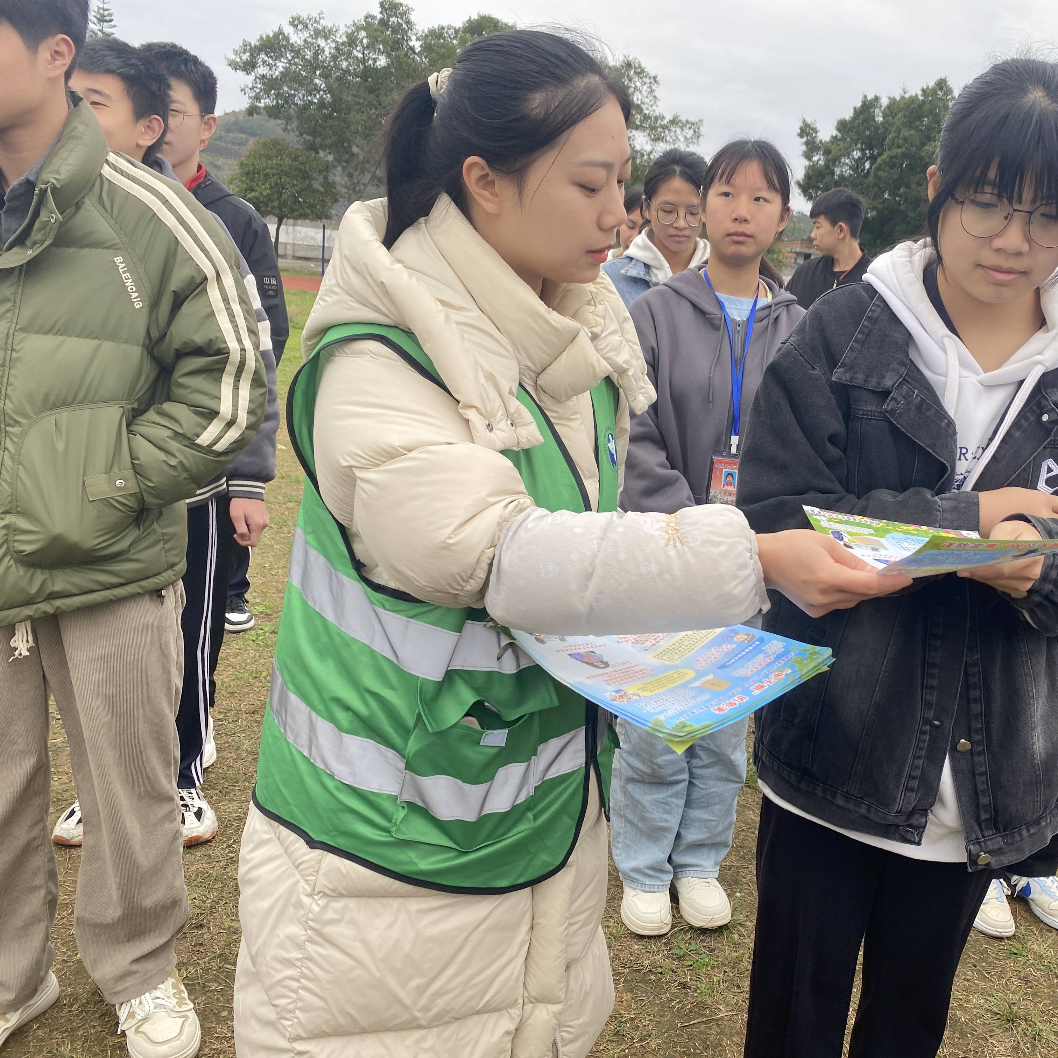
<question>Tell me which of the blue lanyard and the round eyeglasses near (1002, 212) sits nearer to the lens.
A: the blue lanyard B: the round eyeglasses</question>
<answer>B</answer>
